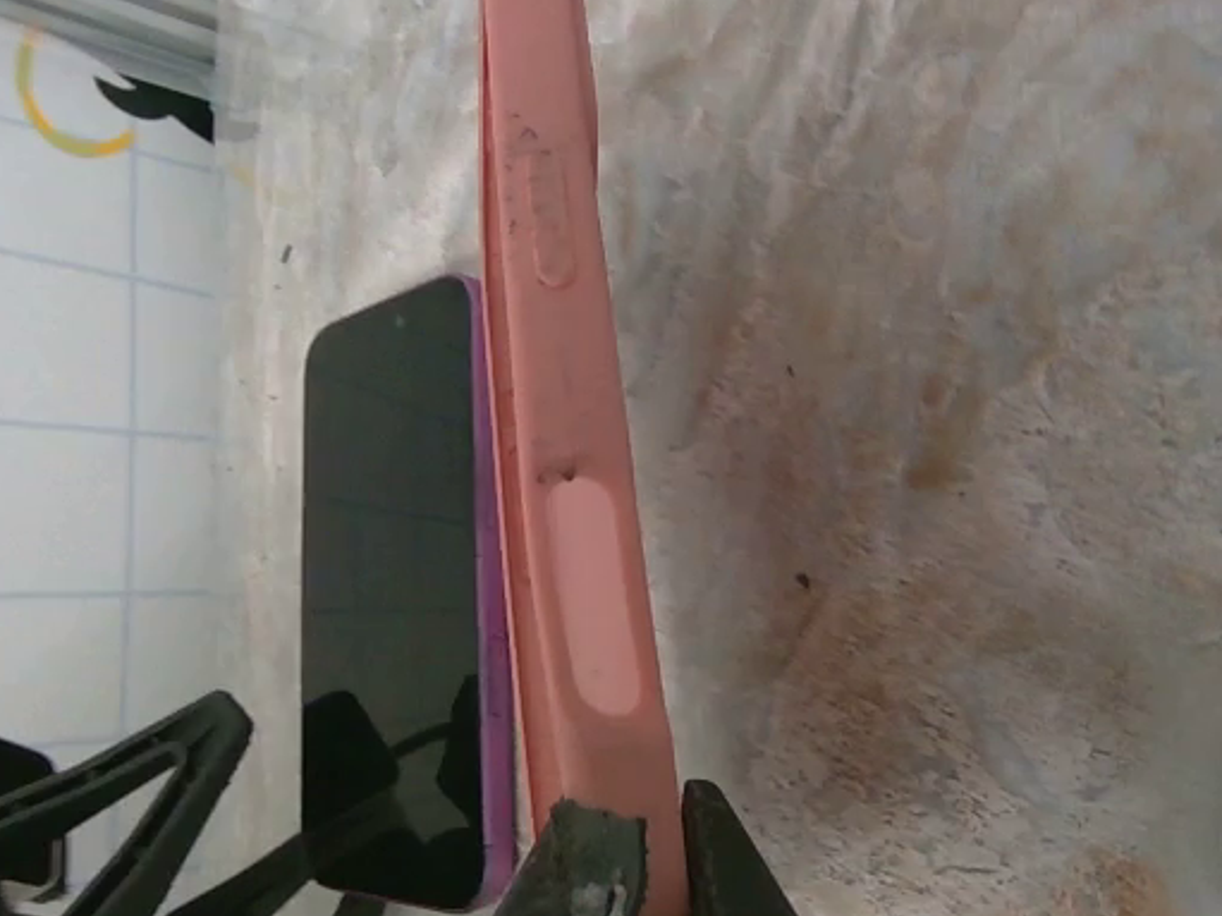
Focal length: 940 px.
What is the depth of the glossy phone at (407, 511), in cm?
22.7
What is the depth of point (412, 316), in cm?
23.8
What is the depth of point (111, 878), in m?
0.173
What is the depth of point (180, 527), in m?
0.492
